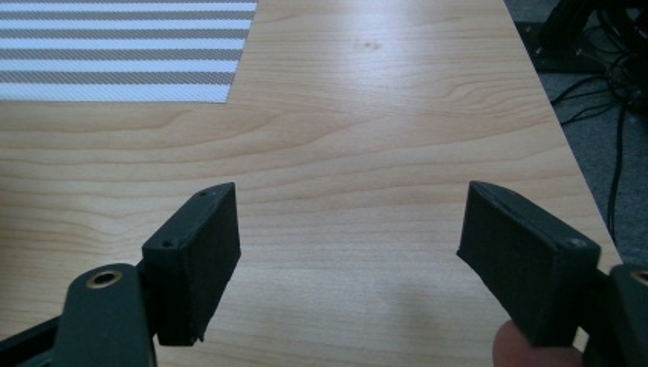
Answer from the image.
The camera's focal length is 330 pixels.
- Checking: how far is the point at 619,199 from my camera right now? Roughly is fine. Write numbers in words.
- Ninety-seven centimetres.
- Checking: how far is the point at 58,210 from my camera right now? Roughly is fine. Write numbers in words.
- Fifteen centimetres.
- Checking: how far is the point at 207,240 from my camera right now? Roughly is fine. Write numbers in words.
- Seven centimetres.
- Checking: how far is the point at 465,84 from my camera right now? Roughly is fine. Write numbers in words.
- Nineteen centimetres.
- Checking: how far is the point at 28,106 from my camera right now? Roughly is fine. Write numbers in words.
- Nineteen centimetres.
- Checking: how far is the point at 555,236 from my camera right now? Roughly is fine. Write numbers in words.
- Seven centimetres.
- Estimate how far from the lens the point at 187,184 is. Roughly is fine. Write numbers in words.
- Sixteen centimetres.
